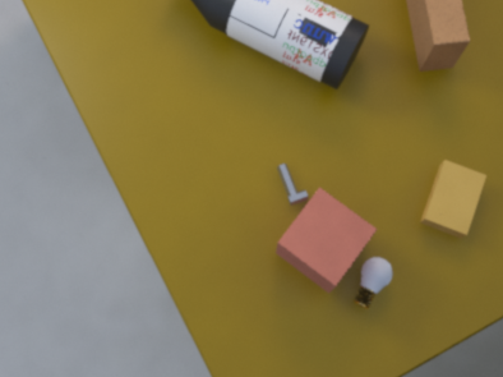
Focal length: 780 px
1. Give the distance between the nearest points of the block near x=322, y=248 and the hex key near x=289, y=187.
~0.5 centimeters
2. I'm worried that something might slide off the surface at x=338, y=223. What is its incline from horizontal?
~0 degrees
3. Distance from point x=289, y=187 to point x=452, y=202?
~13.4 centimeters
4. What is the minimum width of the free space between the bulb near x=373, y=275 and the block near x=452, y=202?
~4.6 centimeters
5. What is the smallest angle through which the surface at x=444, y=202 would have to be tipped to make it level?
~0 degrees
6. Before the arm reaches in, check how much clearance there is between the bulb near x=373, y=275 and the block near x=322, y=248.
~0.8 centimeters
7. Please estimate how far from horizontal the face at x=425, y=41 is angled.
~90 degrees
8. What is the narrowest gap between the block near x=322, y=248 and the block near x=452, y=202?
~4.7 centimeters
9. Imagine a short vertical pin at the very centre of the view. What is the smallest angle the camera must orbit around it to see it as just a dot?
~13 degrees
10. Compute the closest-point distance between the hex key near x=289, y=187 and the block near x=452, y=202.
~9.5 centimeters
